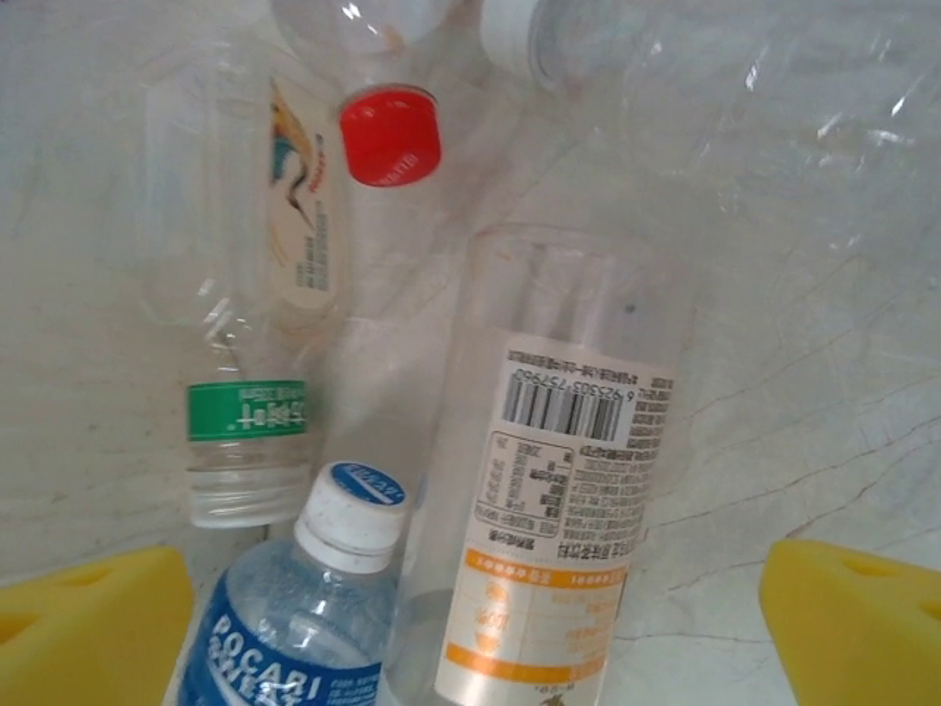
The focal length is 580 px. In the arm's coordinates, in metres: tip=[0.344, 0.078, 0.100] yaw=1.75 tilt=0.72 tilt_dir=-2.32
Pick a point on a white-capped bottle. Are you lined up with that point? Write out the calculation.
White-capped bottle: at (280, 647)
Going straight down, the gripper lands at: (546, 533)
Gap right in the picture ≈ -0.076 m
Gap up in the picture ≈ -0.036 m
Picture right, in the arm's axes = (cos(yaw), sin(yaw)) = (cos(1.75), sin(1.75)) = (-0.178, 0.984)
Picture up, in the arm's axes = (-sin(yaw), cos(yaw)) = (-0.984, -0.178)
Move = gap right * picture right + gap up * picture up = -0.076 * (-0.178, 0.984) + (-0.036) * (-0.984, -0.178) = (0.049, -0.068) m
New position = tip + move = (0.344, 0.078) + (0.049, -0.068) = (0.393, 0.010) m
Length of the move = sqrt(0.049^2 + (-0.068)^2) = 0.084 m
Lined up (within 0.02 m)? 0.084 >= 0.02, so no
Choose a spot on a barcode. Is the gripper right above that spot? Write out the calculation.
Barcode: at (571, 409)
Going straight down, the gripper lands at: (546, 533)
Gap right in the picture ≈ 0.007 m
Gap up in the picture ≈ 0.026 m
Picture right, in the arm's axes = (cos(yaw), sin(yaw)) = (cos(1.75), sin(1.75)) = (-0.178, 0.984)
Picture up, in the arm's axes = (-sin(yaw), cos(yaw)) = (-0.984, -0.178)
Move = gap right * picture right + gap up * picture up = 0.007 * (-0.178, 0.984) + 0.026 * (-0.984, -0.178) = (-0.027, 0.002) m
New position = tip + move = (0.344, 0.078) + (-0.027, 0.002) = (0.317, 0.080) m
Length of the move = sqrt((-0.027)^2 + 0.002^2) = 0.027 m
Lined up (within 0.02 m)? 0.027 >= 0.02, so no
